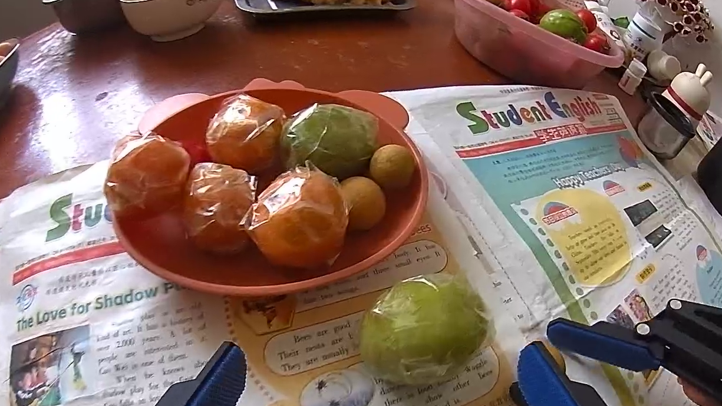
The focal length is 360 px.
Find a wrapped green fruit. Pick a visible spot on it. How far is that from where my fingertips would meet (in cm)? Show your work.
Where the fingertips would meet: at (379, 347), depth: about 13.1 cm
Wrapped green fruit: at (425, 328), depth: about 12.1 cm
Ahead = object depth - fingertip depth = 12.1 - 13.1 = -1.0 cm
Right of the fingertips: about 1.6 cm
Down from the fingertips: about -0.9 cm
Distance = sqrt(ahead^2 + right^2 + down^2) = sqrt((-1.0)^2 + 1.6^2 + (-0.9)^2) = 2.1 cm
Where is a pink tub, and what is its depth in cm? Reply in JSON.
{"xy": [522, 35], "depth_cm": 25.9}
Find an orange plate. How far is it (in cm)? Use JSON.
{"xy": [269, 271], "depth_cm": 15.1}
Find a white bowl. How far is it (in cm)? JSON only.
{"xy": [174, 3], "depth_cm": 22.6}
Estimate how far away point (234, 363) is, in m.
0.102
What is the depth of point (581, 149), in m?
0.269
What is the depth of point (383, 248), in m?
0.149
